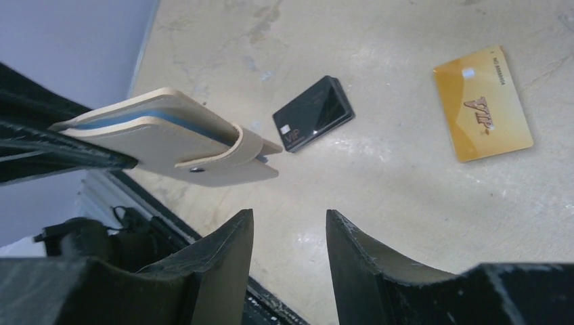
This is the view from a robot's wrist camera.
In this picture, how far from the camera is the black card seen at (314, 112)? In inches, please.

13.3 inches.

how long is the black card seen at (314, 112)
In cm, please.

9.0 centimetres.

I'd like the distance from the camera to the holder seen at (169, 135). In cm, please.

12.7 centimetres.

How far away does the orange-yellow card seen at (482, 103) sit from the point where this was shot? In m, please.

0.248 metres.

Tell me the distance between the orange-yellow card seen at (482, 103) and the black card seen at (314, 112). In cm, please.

16.4 centimetres.

